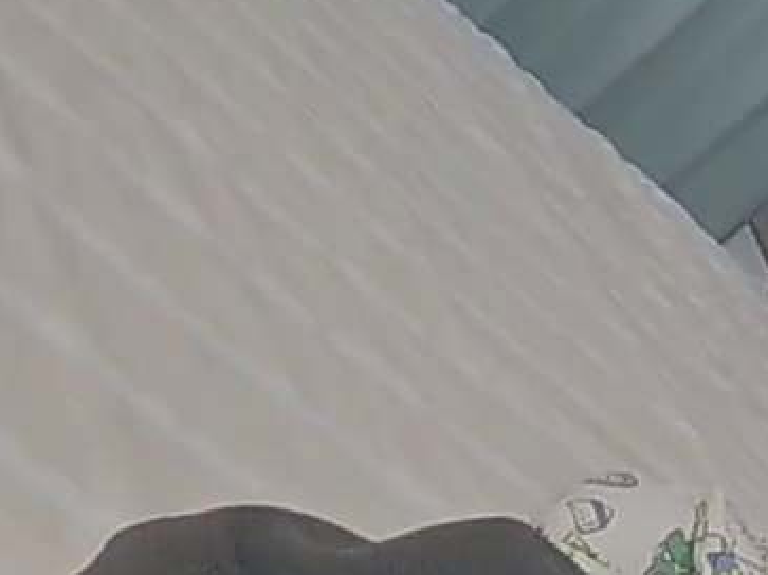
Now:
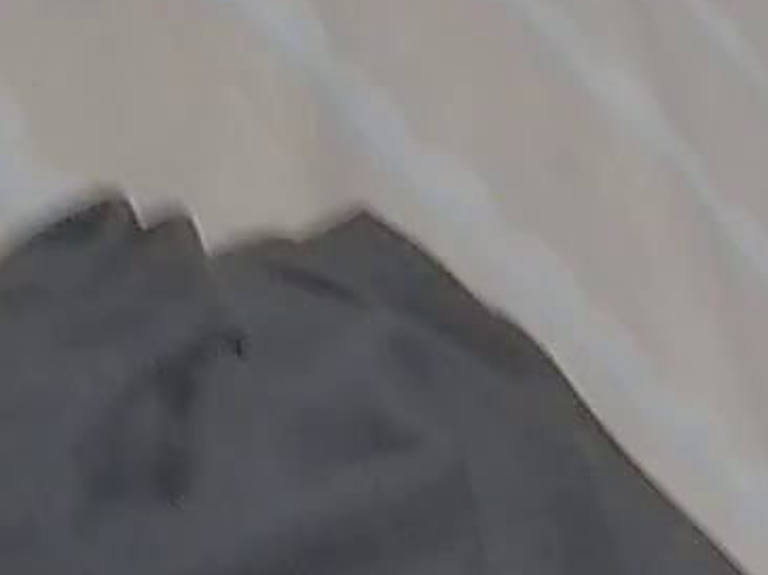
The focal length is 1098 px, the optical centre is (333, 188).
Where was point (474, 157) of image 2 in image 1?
out of view
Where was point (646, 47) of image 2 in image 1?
[82, 303]
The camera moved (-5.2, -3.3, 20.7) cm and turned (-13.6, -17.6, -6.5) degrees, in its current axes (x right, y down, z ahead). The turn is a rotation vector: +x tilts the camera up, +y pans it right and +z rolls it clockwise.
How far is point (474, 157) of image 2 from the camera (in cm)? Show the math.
Same point in image 1: out of view, so can't triangulate
Estimated depth ≈ 26.6 cm
